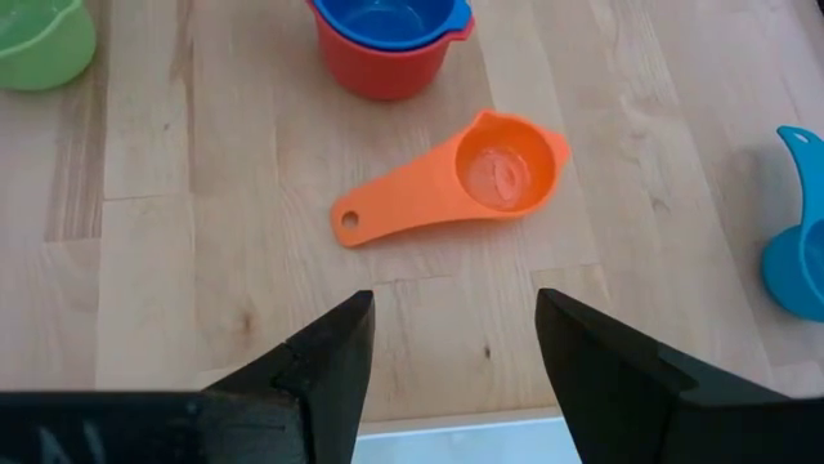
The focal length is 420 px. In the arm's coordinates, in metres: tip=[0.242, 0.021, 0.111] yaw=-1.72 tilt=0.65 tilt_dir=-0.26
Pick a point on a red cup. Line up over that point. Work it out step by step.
Red cup: pixel (381, 75)
Where the gripper would land: (415, 330)
Gap right in the picture: about -0.023 m
Gap up in the picture: about 0.137 m
Picture right, in the arm's axes = (cos(yaw), sin(yaw)) = (cos(-1.72), sin(-1.72)) = (-0.149, -0.989)
Picture up, in the arm's axes = (-sin(yaw), cos(yaw)) = (0.989, -0.149)
Move = gap right * picture right + gap up * picture up = -0.023 * (-0.149, -0.989) + 0.137 * (0.989, -0.149) = (0.139, 0.002) m
Target = tip + move = (0.242, 0.021) + (0.139, 0.002) = (0.381, 0.023) m
Length of the move = sqrt(0.139^2 + 0.002^2) = 0.139 m
Lined up already (within 0.02 m)? 0.139 >= 0.02, so no
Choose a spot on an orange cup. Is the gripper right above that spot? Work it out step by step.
Orange cup: pixel (484, 178)
Where the gripper would land: (415, 330)
Gap right in the picture: about 0.041 m
Gap up in the picture: about 0.089 m
Picture right, in the arm's axes = (cos(yaw), sin(yaw)) = (cos(-1.72), sin(-1.72)) = (-0.149, -0.989)
Picture up, in the arm's axes = (-sin(yaw), cos(yaw)) = (0.989, -0.149)
Move = gap right * picture right + gap up * picture up = 0.041 * (-0.149, -0.989) + 0.089 * (0.989, -0.149) = (0.082, -0.054) m
Target = tip + move = (0.242, 0.021) + (0.082, -0.054) = (0.324, -0.033) m
Length of the move = sqrt(0.082^2 + (-0.054)^2) = 0.098 m
Lined up (within 0.02 m)? 0.098 >= 0.02, so no
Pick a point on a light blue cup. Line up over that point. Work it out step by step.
Light blue cup: pixel (793, 251)
Where the gripper would land: (415, 330)
Gap right in the picture: about 0.223 m
Gap up in the picture: about 0.046 m
Picture right, in the arm's axes = (cos(yaw), sin(yaw)) = (cos(-1.72), sin(-1.72)) = (-0.149, -0.989)
Picture up, in the arm's axes = (-sin(yaw), cos(yaw)) = (0.989, -0.149)
Move = gap right * picture right + gap up * picture up = 0.223 * (-0.149, -0.989) + 0.046 * (0.989, -0.149) = (0.012, -0.227) m
Target = tip + move = (0.242, 0.021) + (0.012, -0.227) = (0.254, -0.206) m
Length of the move = sqrt(0.012^2 + (-0.227)^2) = 0.227 m
Lined up already (within 0.02 m)? 0.227 >= 0.02, so no
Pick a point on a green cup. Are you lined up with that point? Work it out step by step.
Green cup: pixel (58, 18)
Where the gripper would land: (415, 330)
Gap right in the picture: about -0.185 m
Gap up in the picture: about 0.148 m
Picture right, in the arm's axes = (cos(yaw), sin(yaw)) = (cos(-1.72), sin(-1.72)) = (-0.149, -0.989)
Picture up, in the arm's axes = (-sin(yaw), cos(yaw)) = (0.989, -0.149)
Move = gap right * picture right + gap up * picture up = -0.185 * (-0.149, -0.989) + 0.148 * (0.989, -0.149) = (0.174, 0.161) m
Target = tip + move = (0.242, 0.021) + (0.174, 0.161) = (0.416, 0.182) m
Length of the move = sqrt(0.174^2 + 0.161^2) = 0.237 m
Lined up (within 0.02 m)? 0.237 >= 0.02, so no
